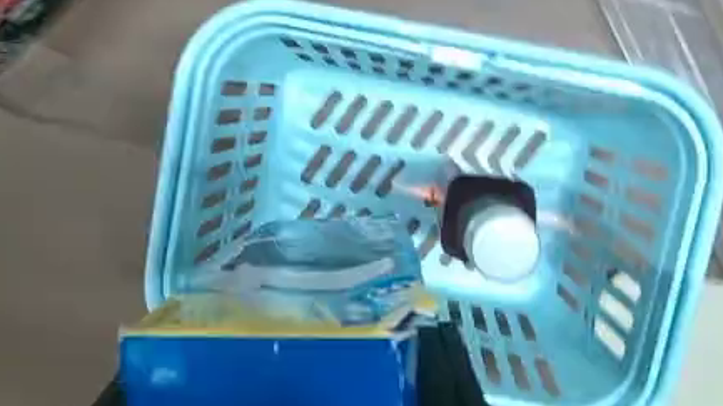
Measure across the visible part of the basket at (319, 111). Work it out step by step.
True span ≈ 31.8 cm
Edge pixels: (165, 143), (701, 278)
Span in the image = √((701 − 165)² + (278 − 143)²) = 553 px
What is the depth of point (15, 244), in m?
0.586
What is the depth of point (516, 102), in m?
0.531
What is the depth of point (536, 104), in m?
0.512
